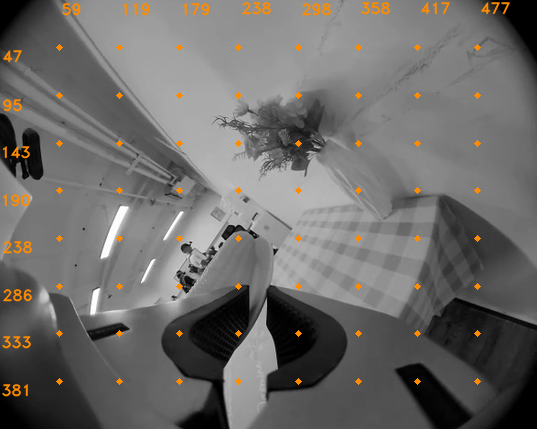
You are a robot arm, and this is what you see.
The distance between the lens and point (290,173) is 0.518 m.
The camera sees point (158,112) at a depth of 0.680 m.
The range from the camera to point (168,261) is 3.927 m.
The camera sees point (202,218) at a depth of 4.209 m.
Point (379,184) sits 0.247 m from the camera.
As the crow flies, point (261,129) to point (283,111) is 0.057 m.
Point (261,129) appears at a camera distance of 0.185 m.
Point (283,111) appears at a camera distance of 0.195 m.
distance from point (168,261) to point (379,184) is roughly 5.465 m
